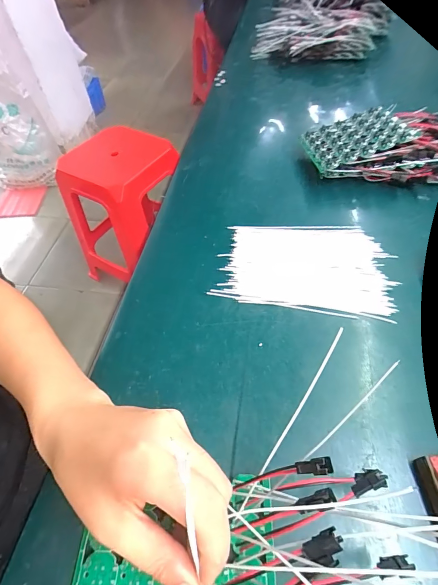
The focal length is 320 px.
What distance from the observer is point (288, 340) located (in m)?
0.292

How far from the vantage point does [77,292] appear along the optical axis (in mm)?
1232

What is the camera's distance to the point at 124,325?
30.9cm

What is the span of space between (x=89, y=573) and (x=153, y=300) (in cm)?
20.8

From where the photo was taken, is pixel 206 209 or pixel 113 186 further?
pixel 113 186

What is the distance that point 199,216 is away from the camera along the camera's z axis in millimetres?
399

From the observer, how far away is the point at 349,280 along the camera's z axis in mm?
325

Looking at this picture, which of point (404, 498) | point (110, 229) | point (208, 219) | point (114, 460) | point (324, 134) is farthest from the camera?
point (110, 229)

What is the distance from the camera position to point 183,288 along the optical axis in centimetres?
33.6

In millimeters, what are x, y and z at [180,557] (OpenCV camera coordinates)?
(-20, 135, 166)

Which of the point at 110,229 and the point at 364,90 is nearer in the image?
the point at 364,90

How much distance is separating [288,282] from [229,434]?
15.5 centimetres

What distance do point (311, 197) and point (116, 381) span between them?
315 millimetres

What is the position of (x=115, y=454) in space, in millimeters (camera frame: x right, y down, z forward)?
(-51, 80, 160)

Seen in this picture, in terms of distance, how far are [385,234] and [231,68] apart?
0.563 meters

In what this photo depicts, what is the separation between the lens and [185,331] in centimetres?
30.4

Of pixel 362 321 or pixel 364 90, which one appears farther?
pixel 364 90

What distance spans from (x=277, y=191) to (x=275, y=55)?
0.458m

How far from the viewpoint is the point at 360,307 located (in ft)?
1.012

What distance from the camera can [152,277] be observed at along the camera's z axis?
0.345m

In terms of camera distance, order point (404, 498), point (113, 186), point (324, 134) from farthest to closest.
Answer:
point (113, 186) → point (324, 134) → point (404, 498)

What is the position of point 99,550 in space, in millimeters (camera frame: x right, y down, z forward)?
(-75, 160, 203)

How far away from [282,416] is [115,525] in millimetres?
136
